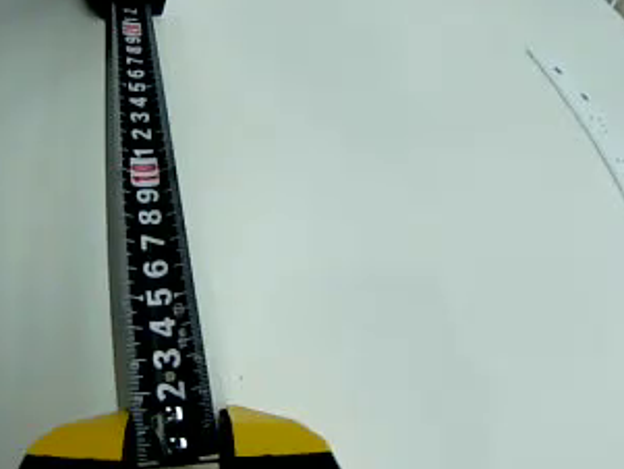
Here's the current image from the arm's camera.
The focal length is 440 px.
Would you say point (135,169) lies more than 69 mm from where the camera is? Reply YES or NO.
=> YES
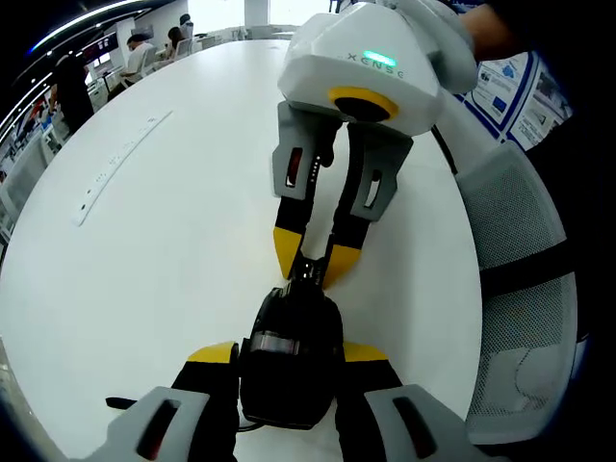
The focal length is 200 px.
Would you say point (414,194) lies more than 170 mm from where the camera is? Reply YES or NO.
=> YES
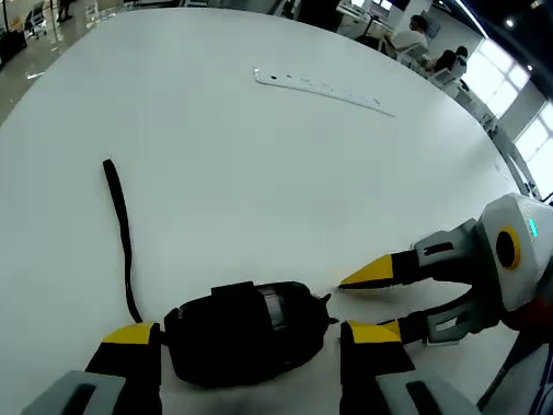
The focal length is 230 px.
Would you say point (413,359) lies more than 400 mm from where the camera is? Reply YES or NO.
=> NO
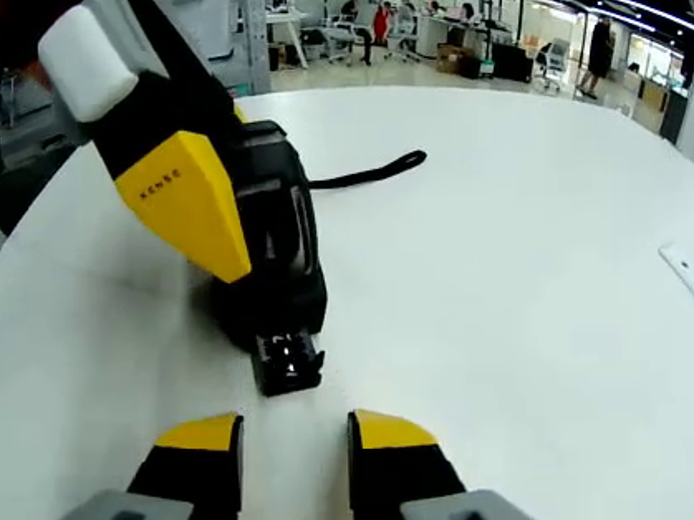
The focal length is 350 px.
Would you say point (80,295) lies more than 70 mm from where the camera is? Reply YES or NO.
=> YES
